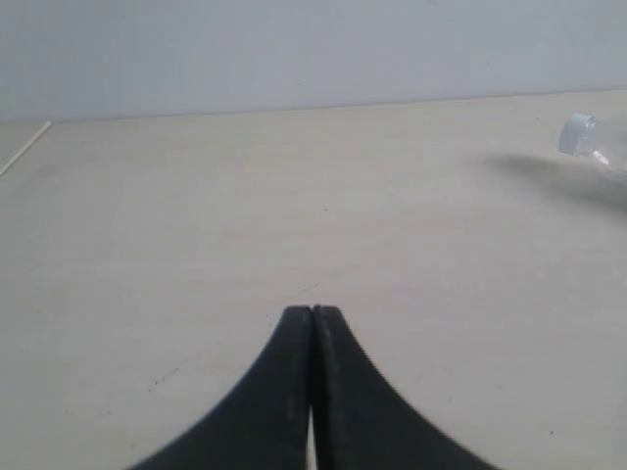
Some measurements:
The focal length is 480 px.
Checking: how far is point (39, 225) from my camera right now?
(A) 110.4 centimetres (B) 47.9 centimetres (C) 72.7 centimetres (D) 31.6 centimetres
B
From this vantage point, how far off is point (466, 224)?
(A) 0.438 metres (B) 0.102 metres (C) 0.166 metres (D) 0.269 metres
A
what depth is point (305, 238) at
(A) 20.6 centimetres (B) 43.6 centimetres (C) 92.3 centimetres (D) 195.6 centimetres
B
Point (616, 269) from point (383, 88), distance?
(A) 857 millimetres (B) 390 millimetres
B
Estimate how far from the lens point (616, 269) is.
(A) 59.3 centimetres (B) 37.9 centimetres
B
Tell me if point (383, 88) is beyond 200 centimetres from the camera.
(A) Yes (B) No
B
